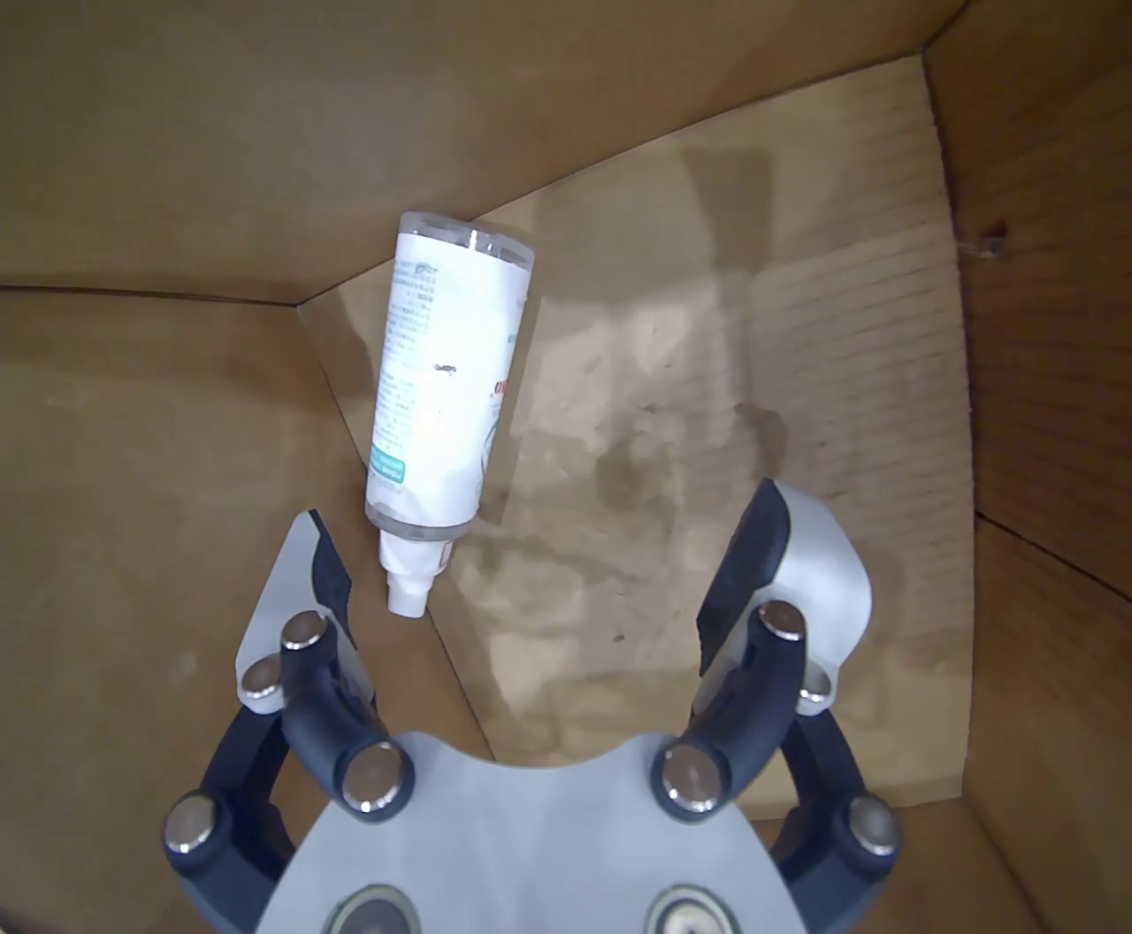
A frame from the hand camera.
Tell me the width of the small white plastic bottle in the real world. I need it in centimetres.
approx. 4.1 cm

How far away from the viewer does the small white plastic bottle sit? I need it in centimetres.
approx. 13.3 cm

